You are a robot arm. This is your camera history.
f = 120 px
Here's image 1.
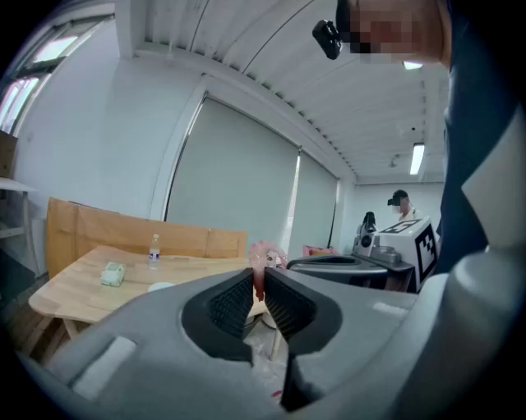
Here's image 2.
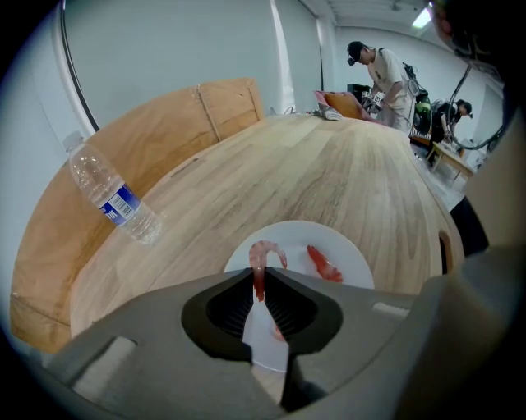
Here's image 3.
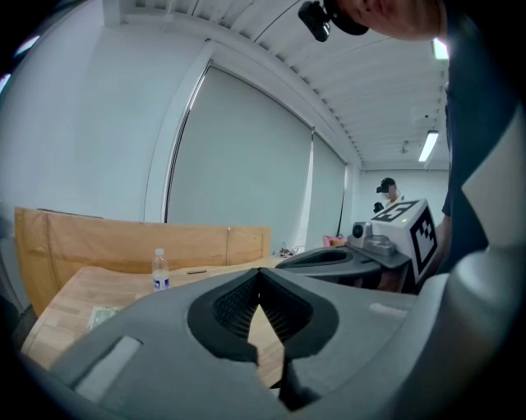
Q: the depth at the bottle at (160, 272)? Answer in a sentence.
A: The camera is 0.37 metres from the bottle at (160, 272).
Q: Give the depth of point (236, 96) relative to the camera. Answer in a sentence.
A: That's 1.02 metres.
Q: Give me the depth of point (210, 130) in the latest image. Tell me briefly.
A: Roughly 0.93 metres from the viewpoint.
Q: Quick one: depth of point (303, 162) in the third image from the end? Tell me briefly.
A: Maybe 2.29 metres.
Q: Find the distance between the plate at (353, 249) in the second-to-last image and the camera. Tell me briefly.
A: Approximately 0.12 metres.
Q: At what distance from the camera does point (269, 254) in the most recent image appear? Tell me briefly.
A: 1.13 metres or so.
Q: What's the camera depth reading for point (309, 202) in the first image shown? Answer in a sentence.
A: I'd estimate 2.45 metres.
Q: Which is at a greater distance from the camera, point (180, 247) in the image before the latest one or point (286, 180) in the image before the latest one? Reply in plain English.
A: Looks like point (286, 180) in the image before the latest one.
